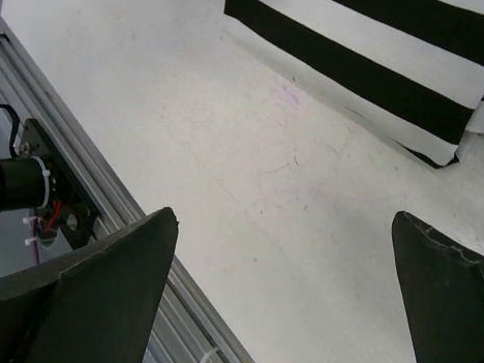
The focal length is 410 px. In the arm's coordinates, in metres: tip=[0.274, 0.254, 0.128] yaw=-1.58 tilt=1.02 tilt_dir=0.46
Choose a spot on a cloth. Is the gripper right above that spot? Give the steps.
Cloth: pixel (409, 24)
Where the gripper would land: (402, 200)
Gap right in the image ≈ 0.017 m
Gap up in the image ≈ 0.090 m
Image right, in the arm's axes = (cos(yaw), sin(yaw)) = (cos(-1.58), sin(-1.58)) = (-0.009, -1.000)
Image up, in the arm's axes = (-sin(yaw), cos(yaw)) = (1.000, -0.009)
Move = gap right * image right + gap up * image up = 0.017 * (-0.009, -1.000) + 0.090 * (1.000, -0.009) = (0.090, -0.018) m
Target = tip + move = (0.274, 0.254) + (0.090, -0.018) = (0.364, 0.236) m
Length of the move = sqrt(0.090^2 + (-0.018)^2) = 0.092 m
Lined up (within 0.02 m)? 0.092 >= 0.02, so no
